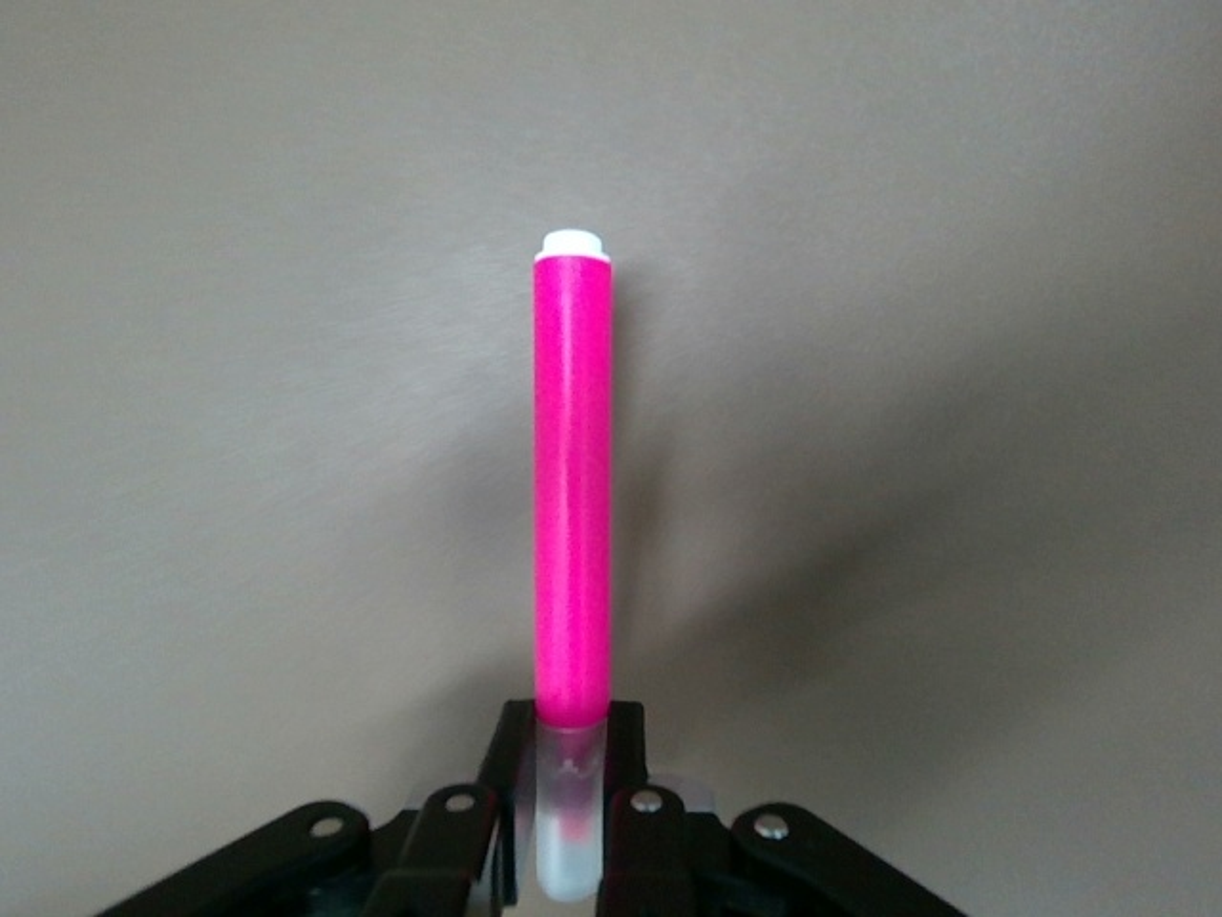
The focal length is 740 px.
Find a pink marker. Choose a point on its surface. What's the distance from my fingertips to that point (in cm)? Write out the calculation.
Where the fingertips would meet: pixel (570, 746), depth ≈ 16.4 cm
Pink marker: pixel (569, 266), depth ≈ 12.7 cm
Forward = object depth - fingertip depth = 12.7 - 16.4 = -3.7 cm
Right of the fingertips ≈ 0.2 cm
Down from the fingertips ≈ -9.7 cm
Distance = sqrt(forward^2 + right^2 + down^2) = sqrt((-3.7)^2 + 0.2^2 + (-9.7)^2) = 10.4 cm
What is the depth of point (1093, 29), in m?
0.162
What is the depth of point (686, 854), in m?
0.103
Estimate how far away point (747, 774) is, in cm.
18.4
